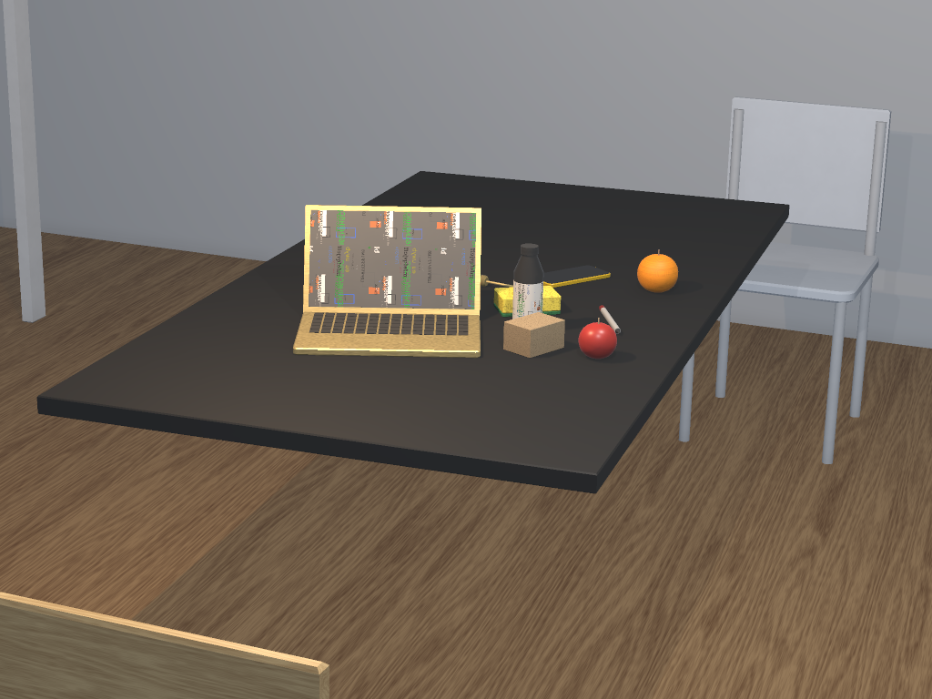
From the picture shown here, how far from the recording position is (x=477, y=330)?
299.5 cm

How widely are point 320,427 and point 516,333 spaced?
458 mm

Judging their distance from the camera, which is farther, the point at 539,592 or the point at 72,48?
the point at 72,48

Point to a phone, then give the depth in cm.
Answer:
[573,276], 333.8 cm

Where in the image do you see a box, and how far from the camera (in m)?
(533,334), 2.892 m

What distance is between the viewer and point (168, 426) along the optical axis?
263.0 cm

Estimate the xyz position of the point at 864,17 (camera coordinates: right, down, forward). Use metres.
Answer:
(1.183, -0.985, 5.329)

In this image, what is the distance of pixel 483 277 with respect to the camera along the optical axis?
327.7cm

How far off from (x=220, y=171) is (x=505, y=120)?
1.102 meters

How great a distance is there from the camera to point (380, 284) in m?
3.083

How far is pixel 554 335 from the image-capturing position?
293.0 centimetres

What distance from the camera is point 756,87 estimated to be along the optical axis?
5.511 meters

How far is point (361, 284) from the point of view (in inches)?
121.39

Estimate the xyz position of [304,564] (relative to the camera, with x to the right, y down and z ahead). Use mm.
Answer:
(-357, 476, 3970)

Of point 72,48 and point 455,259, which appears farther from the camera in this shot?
point 72,48

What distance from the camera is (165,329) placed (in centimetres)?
301.3

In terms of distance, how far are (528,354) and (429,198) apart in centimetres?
111.0

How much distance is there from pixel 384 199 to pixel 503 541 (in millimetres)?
832

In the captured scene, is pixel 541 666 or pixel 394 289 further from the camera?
pixel 541 666
